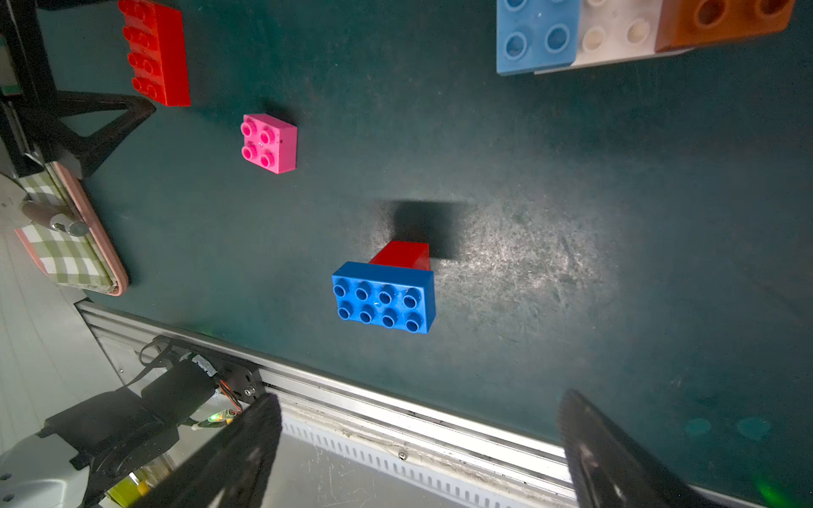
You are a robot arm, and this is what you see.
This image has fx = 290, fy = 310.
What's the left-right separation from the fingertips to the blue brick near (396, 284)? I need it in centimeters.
left by 0.9 centimetres
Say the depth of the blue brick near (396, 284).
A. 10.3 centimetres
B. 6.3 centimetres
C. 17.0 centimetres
C.
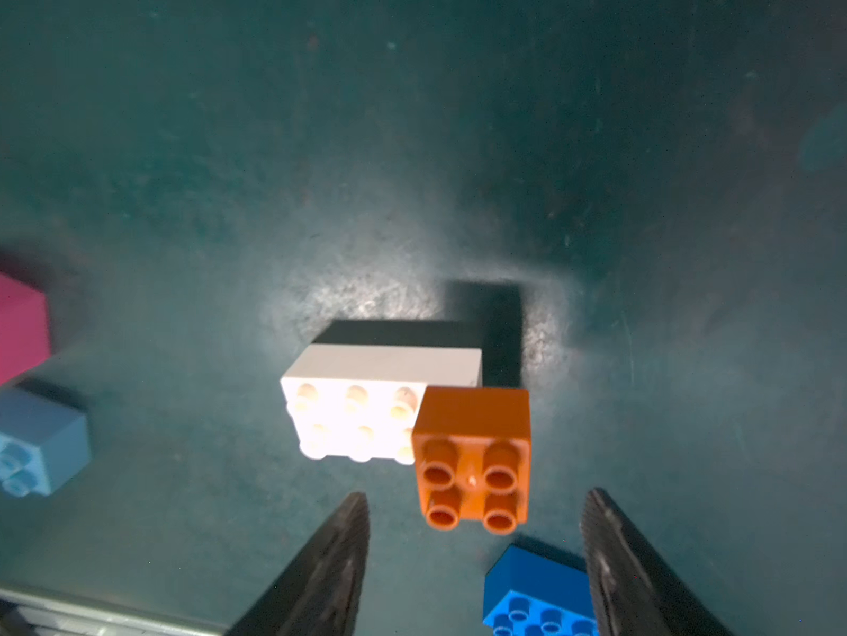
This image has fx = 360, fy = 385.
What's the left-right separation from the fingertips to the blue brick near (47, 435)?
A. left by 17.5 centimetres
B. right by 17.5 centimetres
A.
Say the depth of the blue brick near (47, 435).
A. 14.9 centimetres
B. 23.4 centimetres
A.
